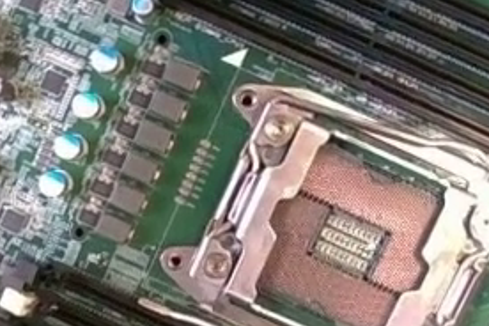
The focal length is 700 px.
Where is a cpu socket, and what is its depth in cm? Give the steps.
Position in the image: (358, 248)
Endpoints: (230, 180), (475, 291)
Apparent size = √((475 − 230)² + (291 − 180)²) = 269 px
Physical size ≈ 8.3 cm
Distance = focal length × physical size ÷ apparent size = 700 × 8.3 ÷ 269 = 21.6 cm
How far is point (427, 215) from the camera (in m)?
0.215
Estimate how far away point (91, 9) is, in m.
0.219
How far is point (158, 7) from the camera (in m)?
0.216
